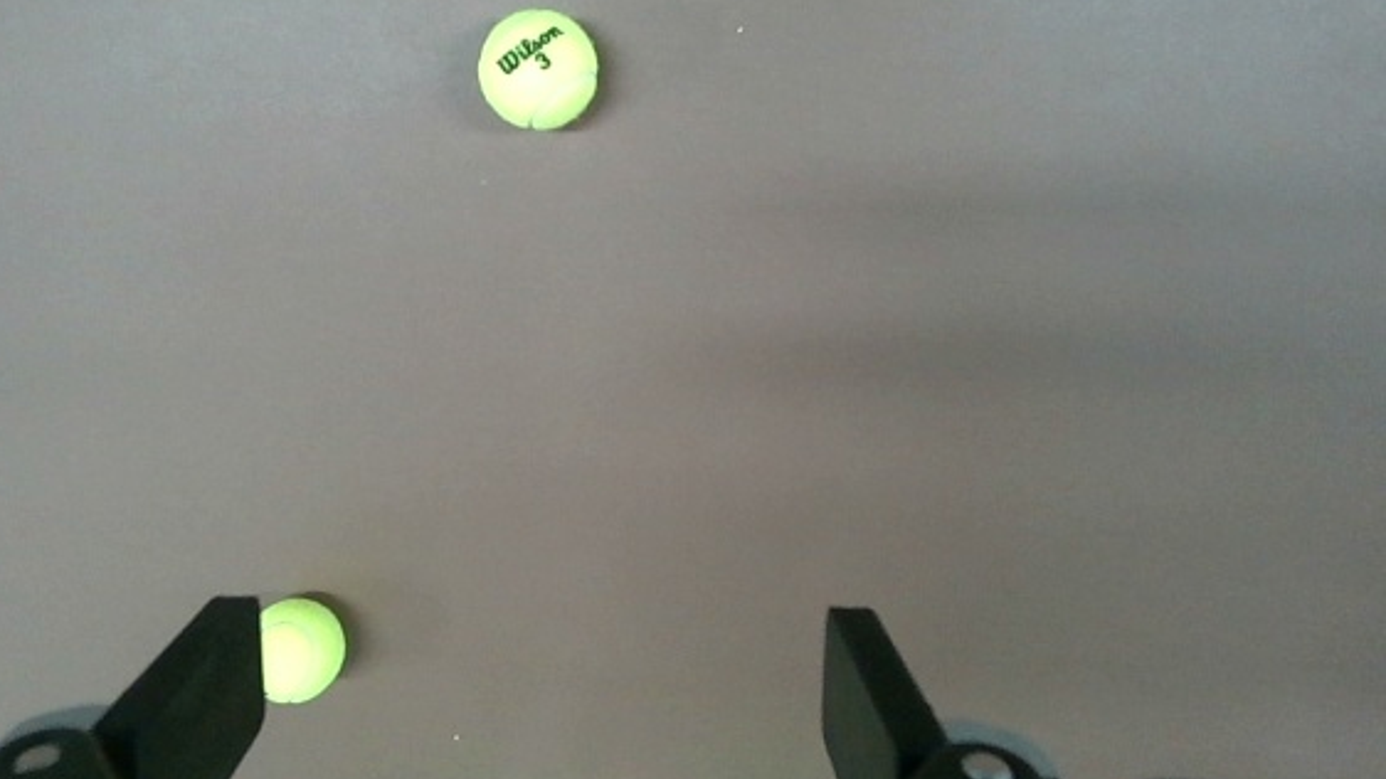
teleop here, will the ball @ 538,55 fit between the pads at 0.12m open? yes
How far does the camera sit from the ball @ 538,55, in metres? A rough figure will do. 0.53
